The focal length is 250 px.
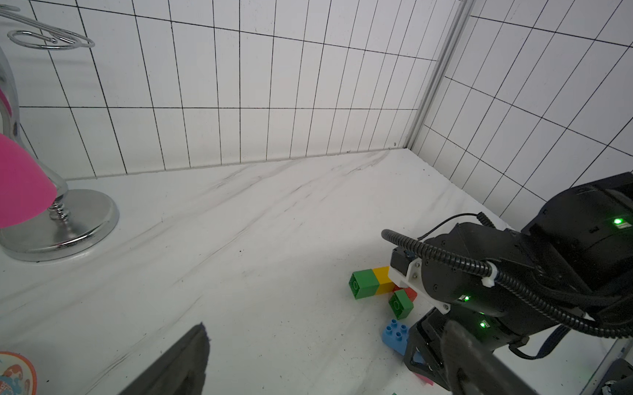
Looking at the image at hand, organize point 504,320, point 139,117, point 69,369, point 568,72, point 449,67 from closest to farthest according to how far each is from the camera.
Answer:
1. point 504,320
2. point 69,369
3. point 139,117
4. point 568,72
5. point 449,67

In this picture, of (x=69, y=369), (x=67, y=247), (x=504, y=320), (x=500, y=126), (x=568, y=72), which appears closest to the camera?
(x=504, y=320)

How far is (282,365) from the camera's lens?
13.12 inches

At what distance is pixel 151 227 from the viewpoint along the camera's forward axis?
1.470 ft

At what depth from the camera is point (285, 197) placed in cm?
58.7

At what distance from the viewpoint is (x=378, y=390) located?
0.34m

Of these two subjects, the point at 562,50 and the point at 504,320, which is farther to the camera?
the point at 562,50

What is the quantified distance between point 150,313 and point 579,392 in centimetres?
64.9

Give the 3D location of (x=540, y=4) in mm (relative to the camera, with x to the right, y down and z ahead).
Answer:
(535, -435, 589)

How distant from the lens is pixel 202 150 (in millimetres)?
601

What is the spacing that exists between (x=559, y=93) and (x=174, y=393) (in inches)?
33.57

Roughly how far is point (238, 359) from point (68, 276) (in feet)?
0.90

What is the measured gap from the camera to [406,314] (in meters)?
0.41

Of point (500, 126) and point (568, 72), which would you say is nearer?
point (568, 72)

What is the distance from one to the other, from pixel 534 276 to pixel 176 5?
611 millimetres

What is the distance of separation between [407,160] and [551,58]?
41.4cm

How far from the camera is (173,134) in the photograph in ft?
1.81

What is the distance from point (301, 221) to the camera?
53.9 centimetres

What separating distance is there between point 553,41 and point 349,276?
700mm

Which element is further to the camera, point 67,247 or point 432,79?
point 432,79

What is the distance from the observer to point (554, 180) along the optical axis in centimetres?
62.1

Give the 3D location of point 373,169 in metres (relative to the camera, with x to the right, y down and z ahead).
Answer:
(0.177, -0.080, 0.768)

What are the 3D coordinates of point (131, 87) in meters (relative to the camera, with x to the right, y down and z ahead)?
(-0.356, -0.199, 0.472)
